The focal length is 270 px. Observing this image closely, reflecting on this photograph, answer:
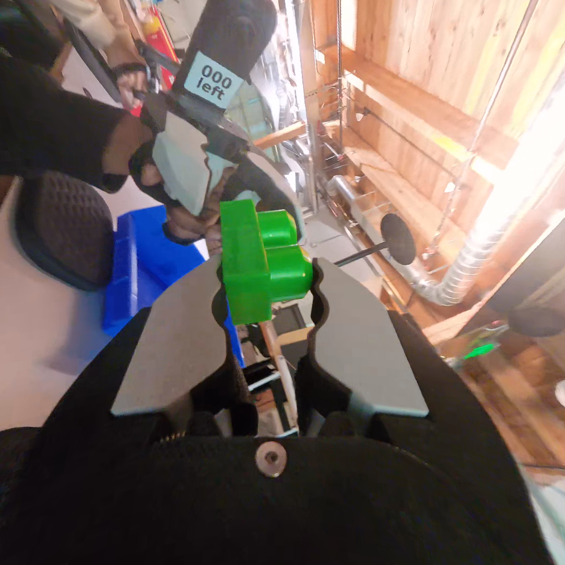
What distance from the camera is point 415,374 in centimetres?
7.3

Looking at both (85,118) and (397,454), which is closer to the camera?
(397,454)

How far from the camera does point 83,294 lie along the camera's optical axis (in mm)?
319

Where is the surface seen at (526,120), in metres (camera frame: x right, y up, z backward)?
(2.065, 1.382, -2.333)

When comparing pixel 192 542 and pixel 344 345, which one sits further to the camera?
pixel 344 345

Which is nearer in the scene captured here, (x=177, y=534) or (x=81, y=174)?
(x=177, y=534)

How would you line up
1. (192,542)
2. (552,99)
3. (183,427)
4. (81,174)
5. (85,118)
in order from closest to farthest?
(192,542) → (183,427) → (85,118) → (81,174) → (552,99)

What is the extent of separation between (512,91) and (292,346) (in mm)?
3084

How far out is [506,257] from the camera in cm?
297.5

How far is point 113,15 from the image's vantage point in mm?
671

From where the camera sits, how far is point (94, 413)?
59 mm

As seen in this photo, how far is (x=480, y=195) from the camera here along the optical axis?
3088mm

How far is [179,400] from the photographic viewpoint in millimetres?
63

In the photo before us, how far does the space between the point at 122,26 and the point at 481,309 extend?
8.718 feet

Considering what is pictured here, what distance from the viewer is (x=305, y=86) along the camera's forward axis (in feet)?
14.616

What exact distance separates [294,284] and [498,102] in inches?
136.55

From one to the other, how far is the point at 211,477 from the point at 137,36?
6.417 ft

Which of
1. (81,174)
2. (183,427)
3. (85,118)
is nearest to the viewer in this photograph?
(183,427)

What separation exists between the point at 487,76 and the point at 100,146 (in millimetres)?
3486

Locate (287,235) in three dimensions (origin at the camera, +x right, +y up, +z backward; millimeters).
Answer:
(2, 23, -130)

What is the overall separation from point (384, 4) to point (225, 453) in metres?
4.831

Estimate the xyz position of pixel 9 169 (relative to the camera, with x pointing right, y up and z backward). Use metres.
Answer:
(-0.260, 0.107, -0.237)

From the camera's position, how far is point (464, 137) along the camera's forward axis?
2.635 meters
